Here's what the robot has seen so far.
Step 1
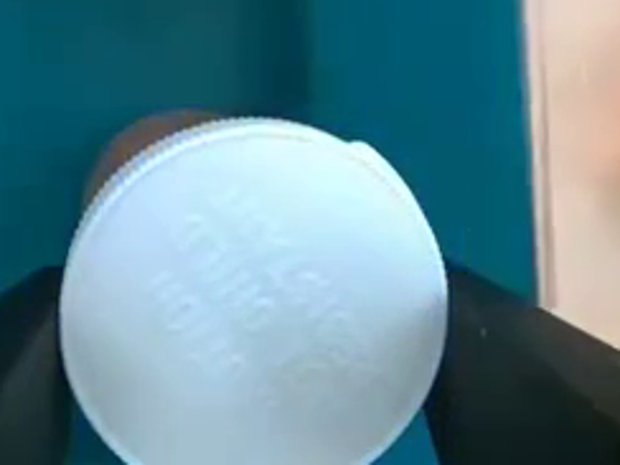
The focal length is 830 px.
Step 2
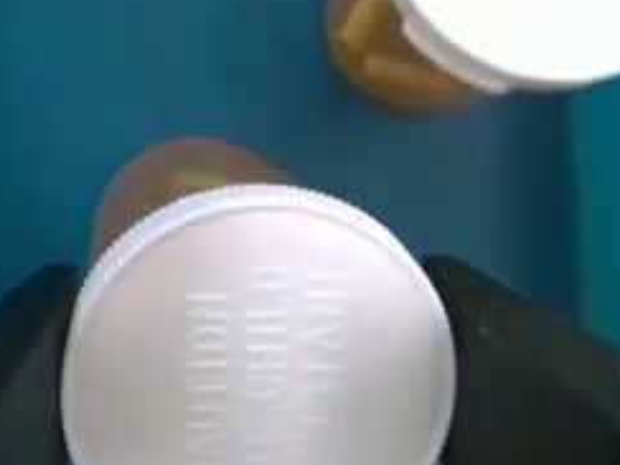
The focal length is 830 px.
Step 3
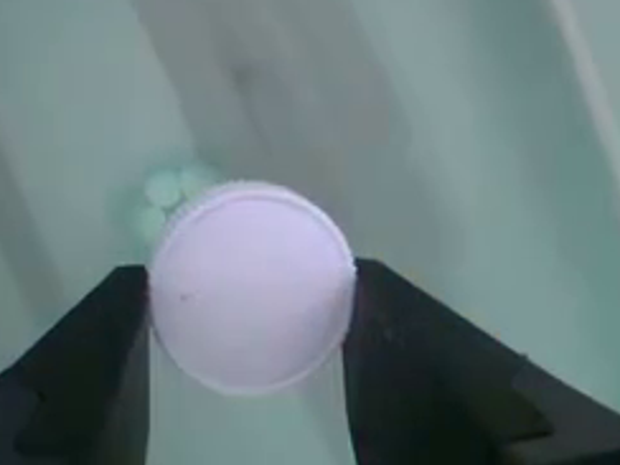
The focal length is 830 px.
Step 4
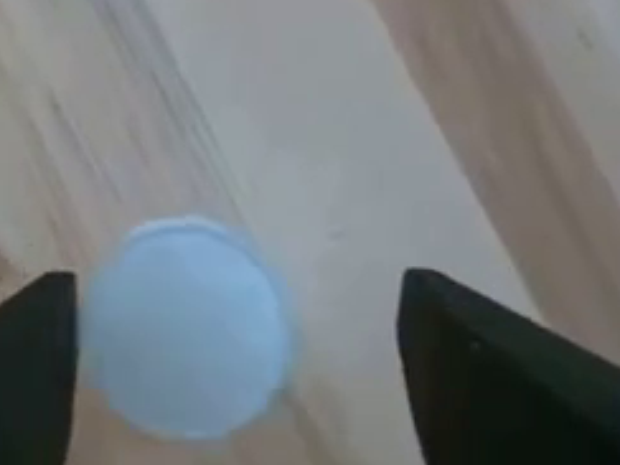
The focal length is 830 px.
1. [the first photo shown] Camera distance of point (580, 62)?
0.186 metres
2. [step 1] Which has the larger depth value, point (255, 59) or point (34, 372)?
Point (255, 59)
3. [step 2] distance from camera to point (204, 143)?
0.174 metres
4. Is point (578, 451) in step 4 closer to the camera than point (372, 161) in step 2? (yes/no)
Yes
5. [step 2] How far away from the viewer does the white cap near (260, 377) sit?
0.089 metres
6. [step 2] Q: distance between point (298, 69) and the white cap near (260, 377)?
0.100 metres
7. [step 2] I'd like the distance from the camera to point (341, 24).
0.161 metres
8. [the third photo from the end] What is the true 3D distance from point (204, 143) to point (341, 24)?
0.038 metres
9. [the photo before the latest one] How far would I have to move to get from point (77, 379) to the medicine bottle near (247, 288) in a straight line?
0.032 metres
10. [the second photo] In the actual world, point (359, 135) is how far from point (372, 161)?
0.006 metres
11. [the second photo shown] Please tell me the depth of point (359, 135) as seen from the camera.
0.178 metres
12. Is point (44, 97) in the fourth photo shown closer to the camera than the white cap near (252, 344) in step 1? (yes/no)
No
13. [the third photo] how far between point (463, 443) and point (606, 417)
0.011 metres
